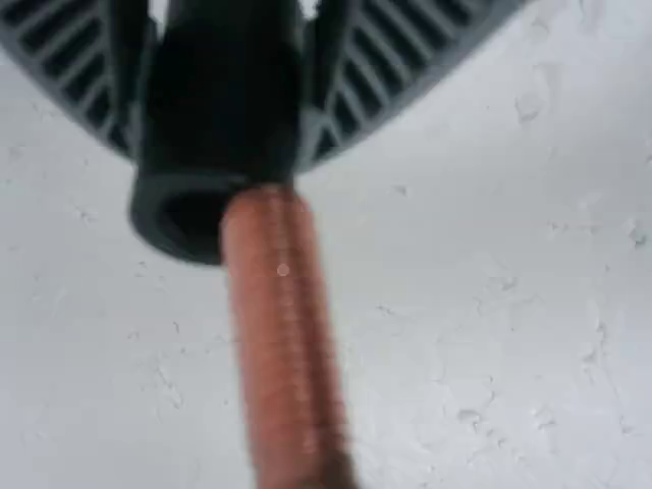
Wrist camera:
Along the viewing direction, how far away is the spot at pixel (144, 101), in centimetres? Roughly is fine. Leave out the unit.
8
